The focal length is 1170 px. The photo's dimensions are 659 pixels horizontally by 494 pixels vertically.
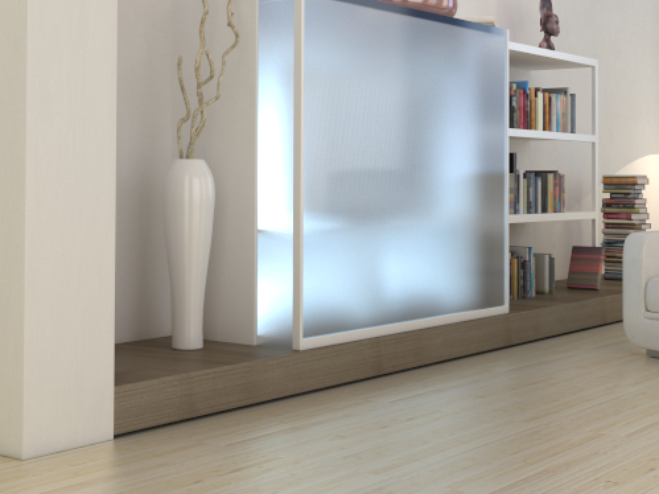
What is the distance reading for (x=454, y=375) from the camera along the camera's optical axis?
4936 millimetres

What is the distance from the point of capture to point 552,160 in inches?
303

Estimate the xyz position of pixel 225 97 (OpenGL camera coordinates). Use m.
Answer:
(-0.42, 0.60, -4.64)

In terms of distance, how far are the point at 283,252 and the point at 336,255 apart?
24 centimetres

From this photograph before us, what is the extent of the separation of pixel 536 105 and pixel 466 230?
1.48 metres

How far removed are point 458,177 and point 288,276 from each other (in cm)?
124

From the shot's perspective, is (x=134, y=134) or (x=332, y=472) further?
(x=134, y=134)

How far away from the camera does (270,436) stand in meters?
3.74

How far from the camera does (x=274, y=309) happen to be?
455 cm

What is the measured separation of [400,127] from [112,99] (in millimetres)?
1690

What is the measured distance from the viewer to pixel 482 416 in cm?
409

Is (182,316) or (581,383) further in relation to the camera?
(581,383)

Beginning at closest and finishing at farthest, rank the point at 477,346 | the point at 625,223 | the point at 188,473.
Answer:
the point at 188,473 → the point at 477,346 → the point at 625,223

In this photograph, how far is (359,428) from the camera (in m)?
3.87

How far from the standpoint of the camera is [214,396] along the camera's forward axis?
4.05 m

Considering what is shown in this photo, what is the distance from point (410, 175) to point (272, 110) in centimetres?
81

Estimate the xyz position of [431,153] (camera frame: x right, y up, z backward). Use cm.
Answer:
(45, 41, -519)

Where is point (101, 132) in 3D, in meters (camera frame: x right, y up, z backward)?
(-0.70, 0.35, -3.57)

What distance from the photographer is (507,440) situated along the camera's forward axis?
3721 millimetres

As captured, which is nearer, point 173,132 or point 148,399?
point 148,399

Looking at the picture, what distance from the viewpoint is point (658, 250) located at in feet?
18.1

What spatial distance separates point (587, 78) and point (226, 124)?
415 centimetres

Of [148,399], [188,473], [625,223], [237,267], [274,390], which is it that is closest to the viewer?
[188,473]
